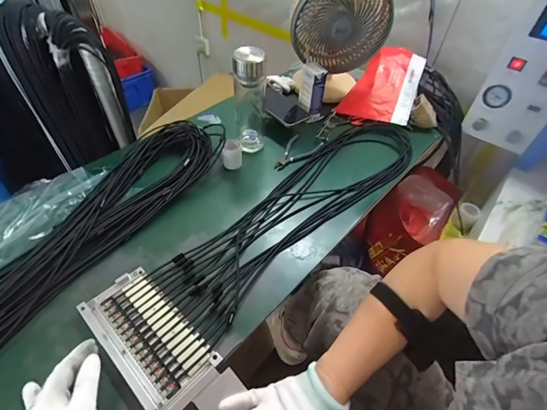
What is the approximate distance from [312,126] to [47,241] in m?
0.589

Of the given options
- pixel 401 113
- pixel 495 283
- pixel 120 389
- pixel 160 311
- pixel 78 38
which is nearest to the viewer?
pixel 495 283

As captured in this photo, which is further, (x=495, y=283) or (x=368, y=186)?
(x=368, y=186)

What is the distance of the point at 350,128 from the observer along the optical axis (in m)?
0.776

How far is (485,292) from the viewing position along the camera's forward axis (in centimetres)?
29.0

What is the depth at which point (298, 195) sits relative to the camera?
2.018 feet

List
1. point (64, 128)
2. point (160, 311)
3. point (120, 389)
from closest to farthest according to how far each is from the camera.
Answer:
1. point (120, 389)
2. point (160, 311)
3. point (64, 128)

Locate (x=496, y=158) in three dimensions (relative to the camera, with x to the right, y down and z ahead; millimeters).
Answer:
(604, -125, 841)

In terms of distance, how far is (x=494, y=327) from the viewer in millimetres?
278

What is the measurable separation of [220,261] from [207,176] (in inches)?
8.99

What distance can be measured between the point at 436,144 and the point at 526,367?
60.0 centimetres

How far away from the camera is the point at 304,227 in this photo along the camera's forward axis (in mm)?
573

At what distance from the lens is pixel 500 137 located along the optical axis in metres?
0.783

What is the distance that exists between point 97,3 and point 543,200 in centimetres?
268.5

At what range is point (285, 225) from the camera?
1.902 ft

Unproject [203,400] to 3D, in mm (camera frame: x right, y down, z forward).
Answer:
(-85, 236, 376)

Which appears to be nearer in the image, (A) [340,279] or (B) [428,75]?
(A) [340,279]

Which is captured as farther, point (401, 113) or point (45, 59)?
point (401, 113)

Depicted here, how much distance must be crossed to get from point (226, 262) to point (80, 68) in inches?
17.81

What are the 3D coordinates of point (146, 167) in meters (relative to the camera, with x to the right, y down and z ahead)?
(-0.264, -0.077, 0.644)

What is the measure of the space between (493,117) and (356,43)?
38.3 cm

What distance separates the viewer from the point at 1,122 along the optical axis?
2.424ft

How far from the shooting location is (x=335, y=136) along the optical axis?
2.455ft
